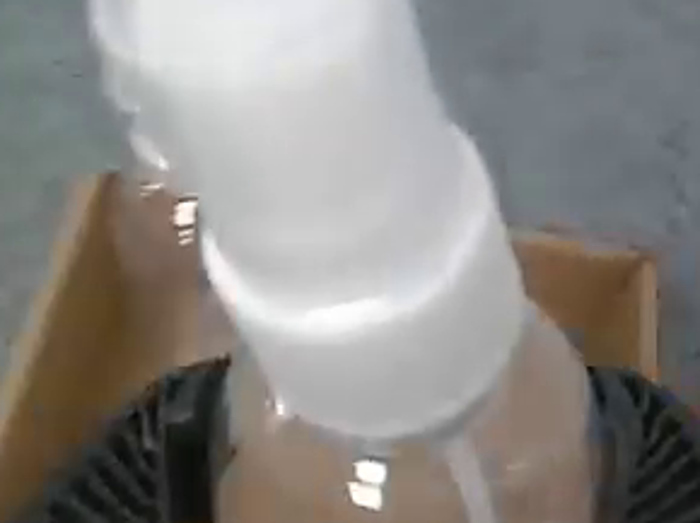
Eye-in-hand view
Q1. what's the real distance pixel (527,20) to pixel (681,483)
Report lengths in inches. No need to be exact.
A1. 15 in

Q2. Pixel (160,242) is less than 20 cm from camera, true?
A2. No

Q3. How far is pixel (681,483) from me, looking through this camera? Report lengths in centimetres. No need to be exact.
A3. 10 cm

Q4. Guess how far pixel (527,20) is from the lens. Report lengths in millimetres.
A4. 461 mm

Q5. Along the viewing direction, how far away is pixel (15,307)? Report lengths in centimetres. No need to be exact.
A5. 39 cm

